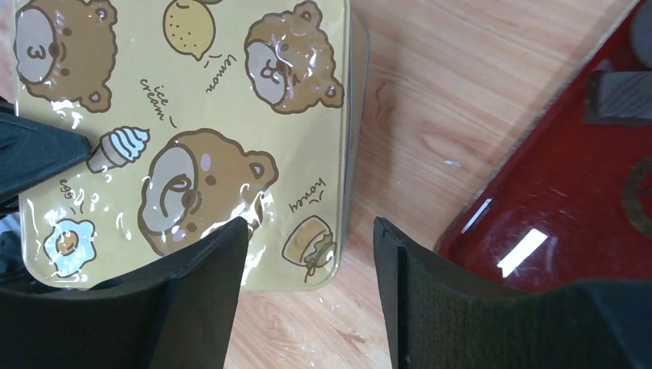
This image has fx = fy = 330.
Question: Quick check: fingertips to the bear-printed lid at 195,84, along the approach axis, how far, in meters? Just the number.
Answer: 0.08

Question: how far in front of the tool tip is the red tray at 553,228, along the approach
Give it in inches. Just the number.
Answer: 1

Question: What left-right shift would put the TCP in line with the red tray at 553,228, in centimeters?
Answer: right by 14

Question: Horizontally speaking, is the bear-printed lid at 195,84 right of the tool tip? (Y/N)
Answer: N.

